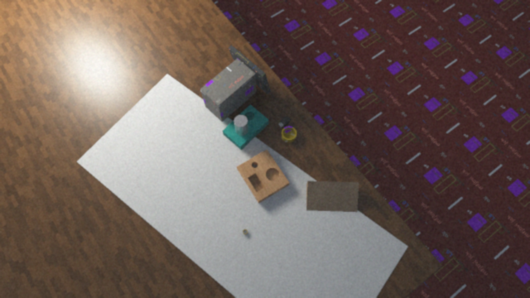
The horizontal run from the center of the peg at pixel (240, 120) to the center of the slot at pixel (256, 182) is 12.1 cm.
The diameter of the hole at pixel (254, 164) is 1.4 cm.
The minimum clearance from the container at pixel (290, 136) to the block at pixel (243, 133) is 3.7 cm.
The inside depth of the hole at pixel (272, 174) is 0.8 cm.
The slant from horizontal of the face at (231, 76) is 0°.
